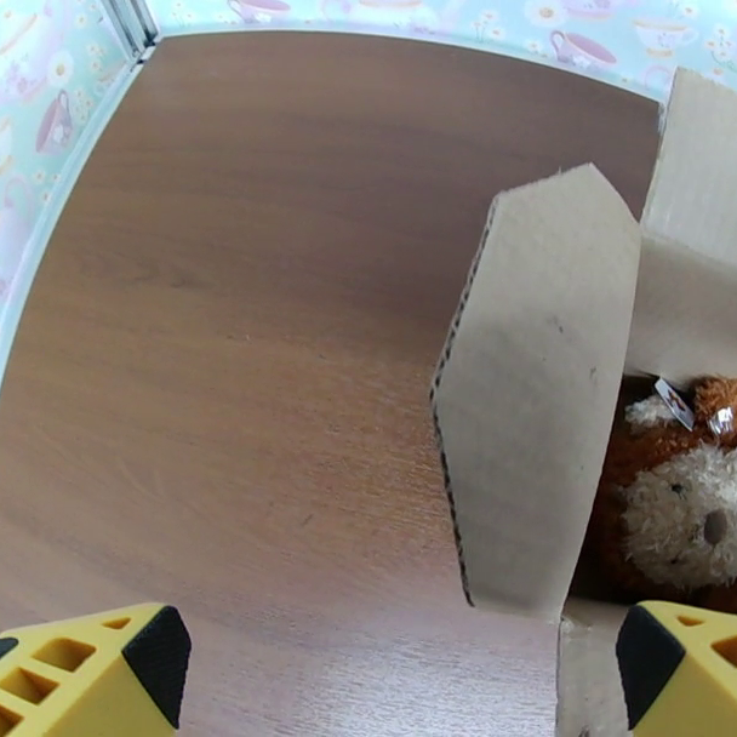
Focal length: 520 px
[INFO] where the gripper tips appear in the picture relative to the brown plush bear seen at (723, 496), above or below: Below
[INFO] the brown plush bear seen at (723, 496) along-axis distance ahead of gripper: 10.0 cm
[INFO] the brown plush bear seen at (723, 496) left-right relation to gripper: Right
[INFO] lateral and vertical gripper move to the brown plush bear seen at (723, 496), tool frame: 15.2 cm right, 6.0 cm down
